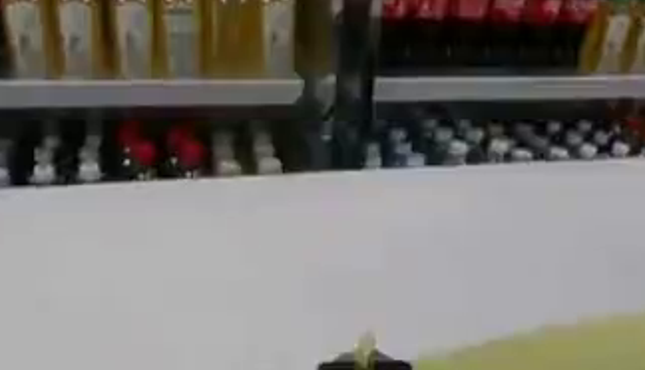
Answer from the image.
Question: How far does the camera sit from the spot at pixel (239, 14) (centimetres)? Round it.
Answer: 101cm

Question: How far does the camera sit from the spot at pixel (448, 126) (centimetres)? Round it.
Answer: 133cm

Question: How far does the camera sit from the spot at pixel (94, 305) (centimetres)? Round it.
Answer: 38cm

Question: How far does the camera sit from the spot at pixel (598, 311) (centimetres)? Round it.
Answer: 41cm

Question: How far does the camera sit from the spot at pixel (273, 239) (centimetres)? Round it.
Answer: 46cm

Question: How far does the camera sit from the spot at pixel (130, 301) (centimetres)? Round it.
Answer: 38cm

